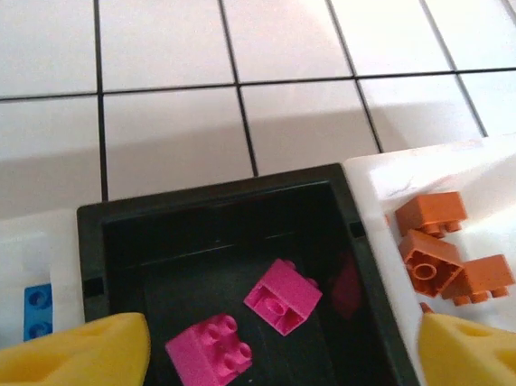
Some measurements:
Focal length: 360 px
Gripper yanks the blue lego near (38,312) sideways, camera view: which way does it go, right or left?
Right.

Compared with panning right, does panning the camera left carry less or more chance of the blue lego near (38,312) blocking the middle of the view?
More.

